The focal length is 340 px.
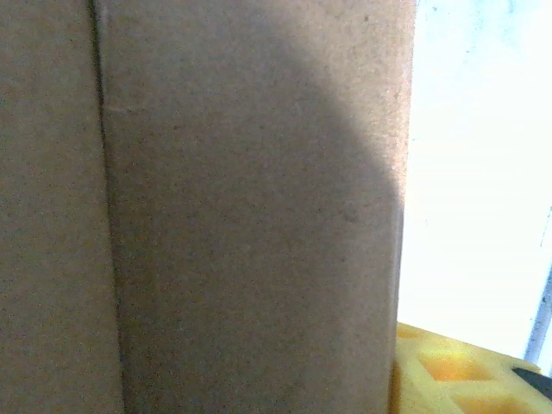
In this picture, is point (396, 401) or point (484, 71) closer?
point (396, 401)

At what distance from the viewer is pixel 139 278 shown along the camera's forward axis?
0.049 m

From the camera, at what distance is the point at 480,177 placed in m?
0.195

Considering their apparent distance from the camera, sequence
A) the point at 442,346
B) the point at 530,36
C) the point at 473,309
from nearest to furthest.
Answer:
the point at 442,346 < the point at 530,36 < the point at 473,309

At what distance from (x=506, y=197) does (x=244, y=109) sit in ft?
0.669

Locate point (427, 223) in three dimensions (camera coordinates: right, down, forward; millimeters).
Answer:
(95, 9, 204)

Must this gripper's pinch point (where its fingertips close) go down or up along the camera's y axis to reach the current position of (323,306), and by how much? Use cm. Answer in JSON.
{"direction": "up", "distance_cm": 2.0}

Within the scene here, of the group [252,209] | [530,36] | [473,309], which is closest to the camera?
[252,209]

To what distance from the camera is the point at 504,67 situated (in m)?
0.185

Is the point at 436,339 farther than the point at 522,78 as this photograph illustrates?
No

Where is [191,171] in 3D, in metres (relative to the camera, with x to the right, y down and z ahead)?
(-0.011, -0.005, 0.046)

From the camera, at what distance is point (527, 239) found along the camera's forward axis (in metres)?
0.194

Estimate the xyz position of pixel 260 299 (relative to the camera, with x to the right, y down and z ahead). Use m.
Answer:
(-0.002, 0.014, 0.051)

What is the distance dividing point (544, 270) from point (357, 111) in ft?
0.704

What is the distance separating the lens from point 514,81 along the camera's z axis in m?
0.185

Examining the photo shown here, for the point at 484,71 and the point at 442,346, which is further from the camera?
the point at 484,71

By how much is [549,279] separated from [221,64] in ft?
0.769

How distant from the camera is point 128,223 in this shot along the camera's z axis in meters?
0.047

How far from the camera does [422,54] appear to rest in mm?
193

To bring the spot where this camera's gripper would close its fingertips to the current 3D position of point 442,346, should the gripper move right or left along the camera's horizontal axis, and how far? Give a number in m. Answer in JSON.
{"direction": "right", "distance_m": 0.036}

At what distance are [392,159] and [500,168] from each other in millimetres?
184

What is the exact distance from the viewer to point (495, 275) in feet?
0.656

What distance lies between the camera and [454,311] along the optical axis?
8.17 inches

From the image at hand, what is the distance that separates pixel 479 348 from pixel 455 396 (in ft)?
0.060

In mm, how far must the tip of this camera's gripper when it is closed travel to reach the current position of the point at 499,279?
173

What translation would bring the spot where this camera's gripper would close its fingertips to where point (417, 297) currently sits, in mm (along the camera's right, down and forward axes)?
(91, 21, 118)

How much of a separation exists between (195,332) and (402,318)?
0.642 feet
